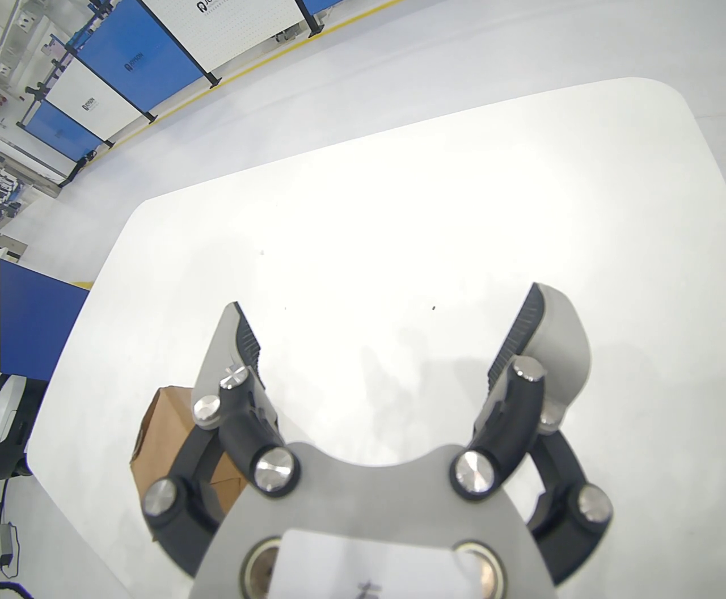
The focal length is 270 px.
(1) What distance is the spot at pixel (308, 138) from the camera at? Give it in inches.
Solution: about 68.3 inches
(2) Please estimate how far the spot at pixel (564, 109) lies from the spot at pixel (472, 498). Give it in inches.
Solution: about 14.5 inches
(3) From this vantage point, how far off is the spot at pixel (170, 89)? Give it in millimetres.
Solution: about 3157 millimetres
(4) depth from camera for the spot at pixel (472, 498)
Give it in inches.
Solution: about 2.1 inches
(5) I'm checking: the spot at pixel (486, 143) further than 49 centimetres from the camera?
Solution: no
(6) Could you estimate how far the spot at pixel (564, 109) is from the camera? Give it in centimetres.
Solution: about 28.1 centimetres
